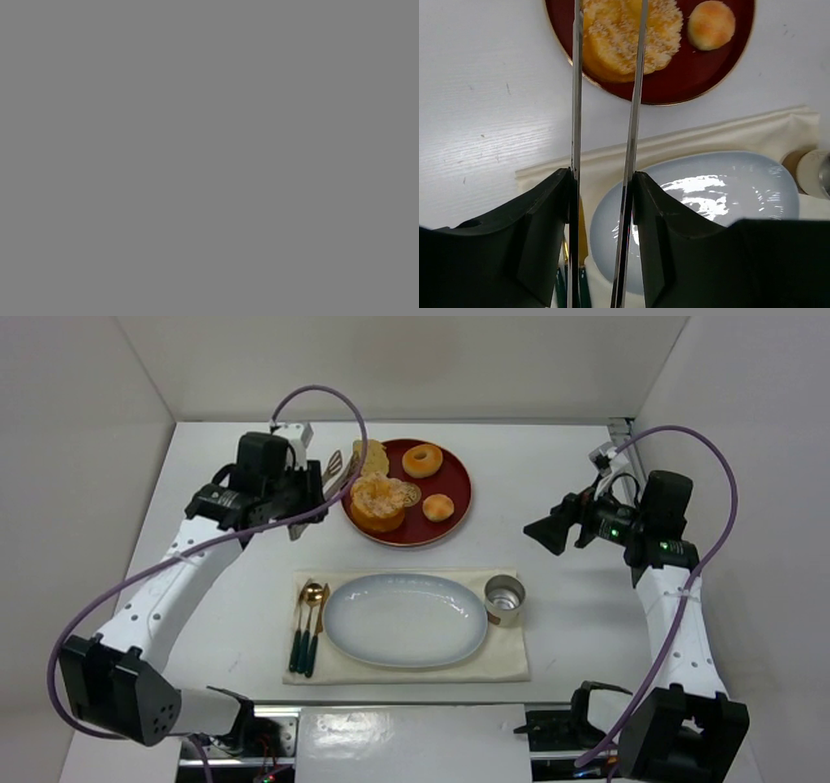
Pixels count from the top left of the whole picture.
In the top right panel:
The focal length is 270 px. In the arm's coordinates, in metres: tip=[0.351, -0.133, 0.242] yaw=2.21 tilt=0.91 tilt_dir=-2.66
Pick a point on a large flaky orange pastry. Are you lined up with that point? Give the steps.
Large flaky orange pastry: at (625, 24)
Spot straight below the gripper: (575, 161)
Error right in the image ≈ 0.054 m
Error up in the image ≈ 0.167 m
Image right, in the arm's axes = (cos(yaw), sin(yaw)) = (cos(2.21), sin(2.21)) = (-0.597, 0.803)
Image up, in the arm's axes = (-sin(yaw), cos(yaw)) = (-0.803, -0.597)
Move = error right × image right + error up × image up = 0.054 × (-0.597, 0.803) + 0.167 × (-0.803, -0.597) = (-0.166, -0.056) m
New position = tip + move = (0.351, -0.133) + (-0.166, -0.056) = (0.185, -0.189) m
Length of the move = √((-0.166)² + (-0.056)²) = 0.175 m
Lined up (within 0.02 m)? 0.175 ≥ 0.02, so no
